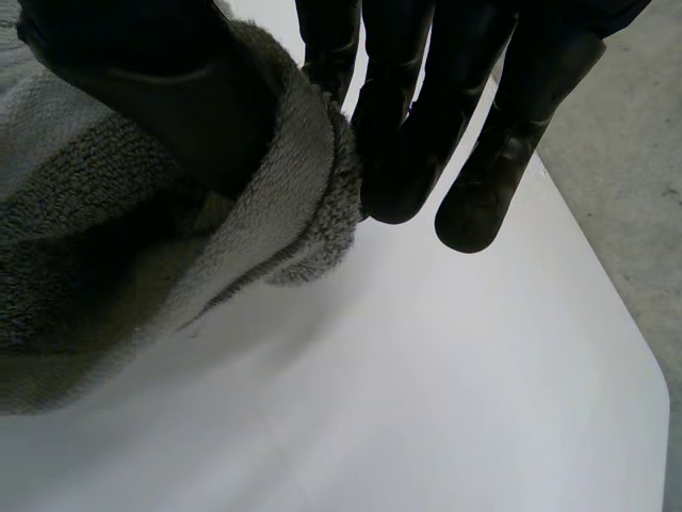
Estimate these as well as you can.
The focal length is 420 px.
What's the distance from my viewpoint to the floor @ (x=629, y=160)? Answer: 0.518 m
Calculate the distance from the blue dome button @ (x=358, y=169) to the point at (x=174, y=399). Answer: Not visible
